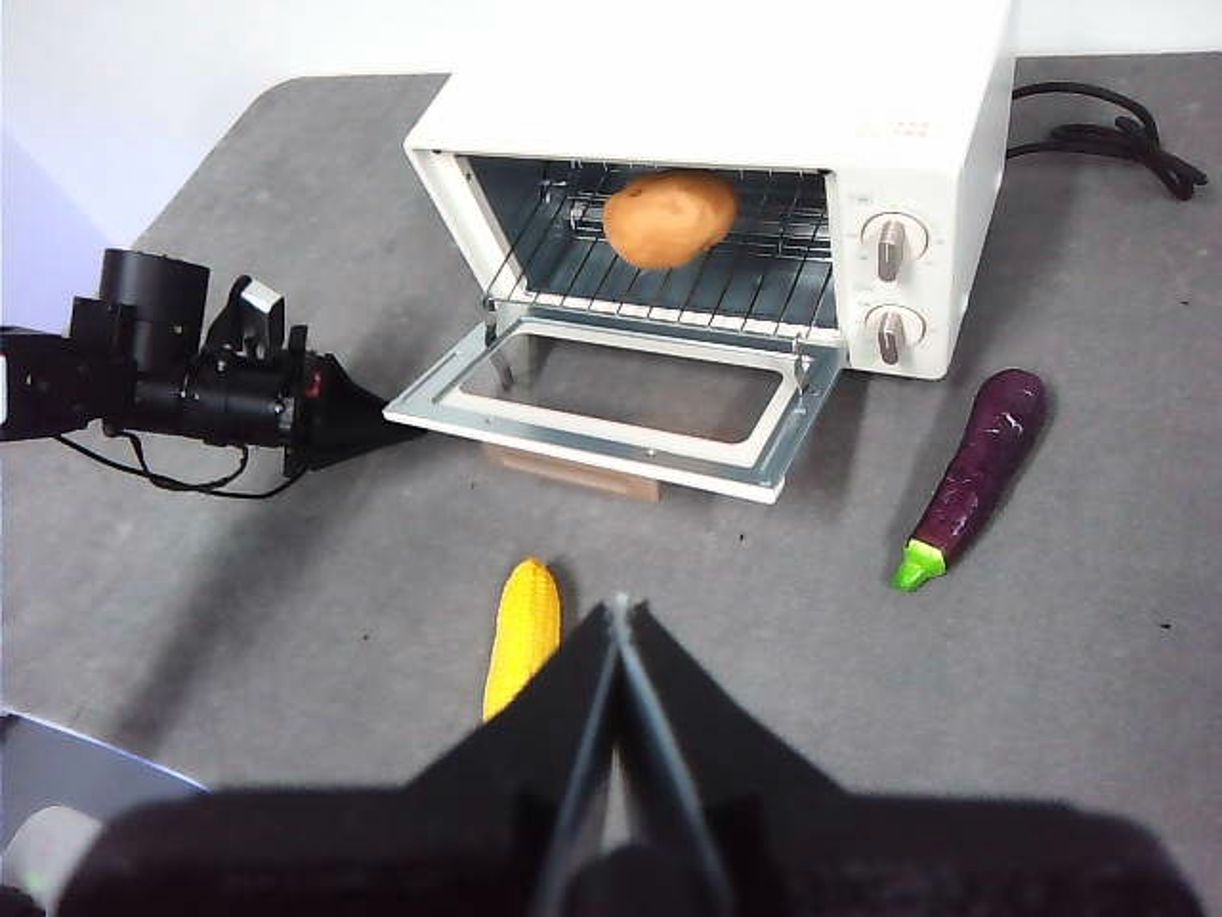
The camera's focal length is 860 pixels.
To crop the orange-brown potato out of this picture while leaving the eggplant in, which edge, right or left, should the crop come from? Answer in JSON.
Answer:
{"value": "left"}
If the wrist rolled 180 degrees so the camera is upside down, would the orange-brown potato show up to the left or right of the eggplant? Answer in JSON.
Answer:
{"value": "right"}
